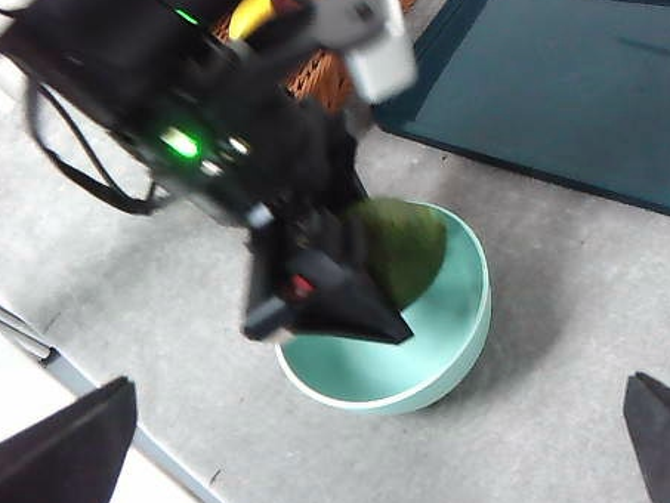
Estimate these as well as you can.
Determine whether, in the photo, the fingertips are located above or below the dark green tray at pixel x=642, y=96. In the photo, the fingertips are below the dark green tray at pixel x=642, y=96.
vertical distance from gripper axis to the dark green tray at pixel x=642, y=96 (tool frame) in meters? In the tool frame, the up-or-down offset from the tool line to the dark green tray at pixel x=642, y=96 is 0.004 meters up.
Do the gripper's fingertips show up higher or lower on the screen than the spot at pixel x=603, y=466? In the photo, the gripper's fingertips appear higher than the spot at pixel x=603, y=466.
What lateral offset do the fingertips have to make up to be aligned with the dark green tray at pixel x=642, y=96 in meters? Measured left/right from the fingertips, the dark green tray at pixel x=642, y=96 sits 0.160 meters to the right.
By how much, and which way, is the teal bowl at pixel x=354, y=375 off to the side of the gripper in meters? For the fingers to line up with the teal bowl at pixel x=354, y=375, the hand should shift 0.015 meters to the left.
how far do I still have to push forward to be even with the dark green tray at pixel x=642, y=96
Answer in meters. Along the gripper's pointing direction, the dark green tray at pixel x=642, y=96 lies ahead of the fingertips by 0.308 meters.
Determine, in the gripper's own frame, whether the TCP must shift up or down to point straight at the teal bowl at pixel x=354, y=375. For pointing at the teal bowl at pixel x=354, y=375, the required vertical shift in the end effector's frame is down.
